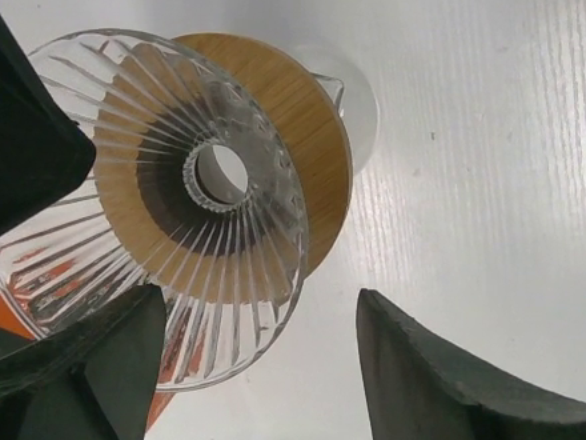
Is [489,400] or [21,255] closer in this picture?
[489,400]

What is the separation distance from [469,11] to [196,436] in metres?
0.359

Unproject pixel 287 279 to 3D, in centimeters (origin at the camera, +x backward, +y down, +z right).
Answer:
(-17.2, 2.0, -0.2)

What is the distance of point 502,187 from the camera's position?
30.3cm

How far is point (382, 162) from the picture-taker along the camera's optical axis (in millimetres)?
315

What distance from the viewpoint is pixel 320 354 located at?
1.191 ft

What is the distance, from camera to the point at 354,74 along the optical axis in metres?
0.303

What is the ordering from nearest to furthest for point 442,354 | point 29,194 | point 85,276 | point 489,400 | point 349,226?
1. point 489,400
2. point 442,354
3. point 29,194
4. point 85,276
5. point 349,226

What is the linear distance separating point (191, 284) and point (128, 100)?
0.220 ft

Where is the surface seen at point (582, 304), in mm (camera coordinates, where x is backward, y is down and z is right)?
(-312, 50, 172)

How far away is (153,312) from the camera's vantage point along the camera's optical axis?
13.5cm

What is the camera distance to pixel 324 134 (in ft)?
0.563

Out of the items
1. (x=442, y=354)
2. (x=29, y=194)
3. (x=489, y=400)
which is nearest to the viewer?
(x=489, y=400)

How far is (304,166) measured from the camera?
0.174m

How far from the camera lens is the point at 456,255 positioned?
0.321 metres

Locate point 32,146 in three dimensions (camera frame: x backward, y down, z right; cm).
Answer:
(-11.4, -1.6, -5.8)

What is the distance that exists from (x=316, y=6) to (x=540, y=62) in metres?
0.124

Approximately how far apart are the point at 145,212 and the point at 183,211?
0.015m

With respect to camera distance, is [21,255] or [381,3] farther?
[381,3]

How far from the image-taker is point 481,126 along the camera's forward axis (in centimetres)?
29.6

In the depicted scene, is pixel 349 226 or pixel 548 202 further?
pixel 349 226

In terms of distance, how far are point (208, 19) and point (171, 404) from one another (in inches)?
11.37

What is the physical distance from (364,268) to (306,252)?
0.175 m
